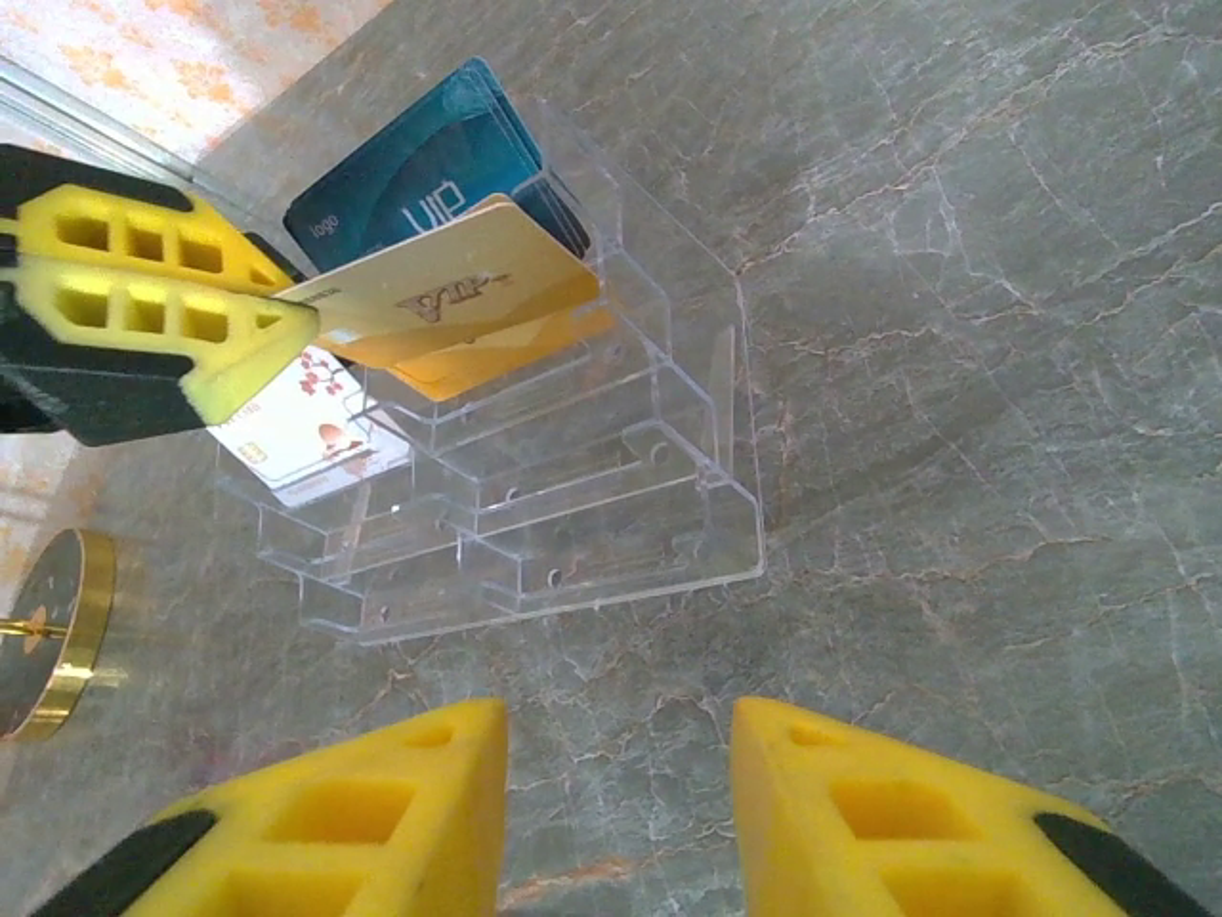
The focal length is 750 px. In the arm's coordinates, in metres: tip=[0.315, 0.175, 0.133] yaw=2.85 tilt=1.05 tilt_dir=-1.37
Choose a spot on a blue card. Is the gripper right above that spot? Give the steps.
Blue card: pixel (461, 148)
Going straight down, the gripper lands at: (931, 753)
Offset right in the picture ~ -0.061 m
Offset up in the picture ~ 0.147 m
Picture right, in the arm's axes = (cos(yaw), sin(yaw)) = (cos(2.85), sin(2.85)) = (-0.958, 0.287)
Picture up, in the arm's axes = (-sin(yaw), cos(yaw)) = (-0.287, -0.958)
Move = offset right * picture right + offset up * picture up = -0.061 * (-0.958, 0.287) + 0.147 * (-0.287, -0.958) = (0.016, -0.158) m
Goal = tip + move = (0.315, 0.175) + (0.016, -0.158) = (0.331, 0.017) m
Distance to move = sqrt(0.016**2 + (-0.158)**2) = 0.159 m
Lined up (within 0.02 m)? 0.159 >= 0.02, so no
